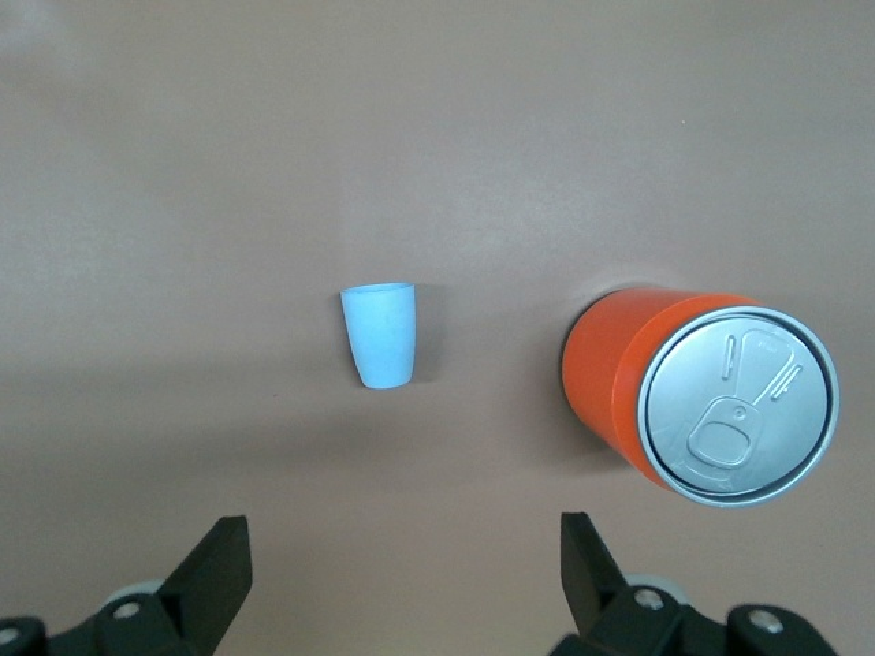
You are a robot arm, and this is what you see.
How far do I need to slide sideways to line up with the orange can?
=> right 8.9 inches
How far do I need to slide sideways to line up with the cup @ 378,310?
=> left 2.0 inches
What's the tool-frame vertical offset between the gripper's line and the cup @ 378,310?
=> up 1.4 inches
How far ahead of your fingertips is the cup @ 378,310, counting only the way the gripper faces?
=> 15.2 inches
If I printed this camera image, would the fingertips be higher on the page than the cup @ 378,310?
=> no
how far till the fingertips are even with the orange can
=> 9.8 inches
